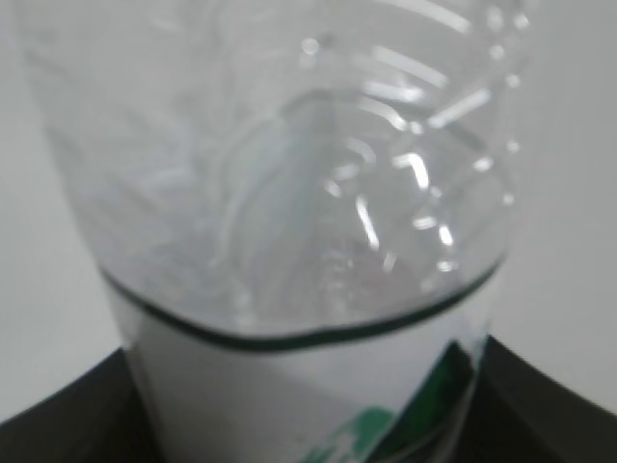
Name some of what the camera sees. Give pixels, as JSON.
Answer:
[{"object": "clear bottle", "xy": [289, 175]}]

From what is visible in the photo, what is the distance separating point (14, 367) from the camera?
0.590 feet
